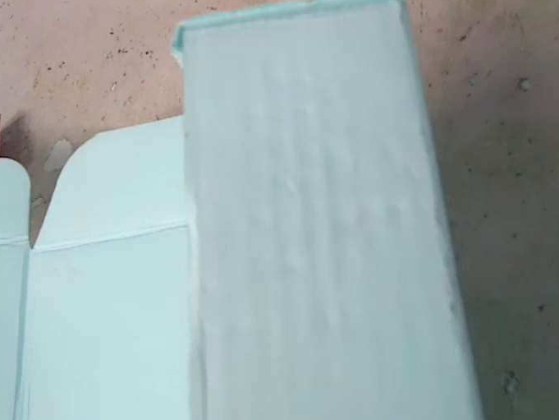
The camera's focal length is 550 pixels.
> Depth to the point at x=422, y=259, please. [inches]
3.1 in
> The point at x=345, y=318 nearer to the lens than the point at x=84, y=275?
yes
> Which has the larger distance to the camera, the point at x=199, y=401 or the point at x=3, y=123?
the point at x=3, y=123
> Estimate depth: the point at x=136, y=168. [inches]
8.5 in
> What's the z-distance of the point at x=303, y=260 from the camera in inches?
3.2 in
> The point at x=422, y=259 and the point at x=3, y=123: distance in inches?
12.8 in
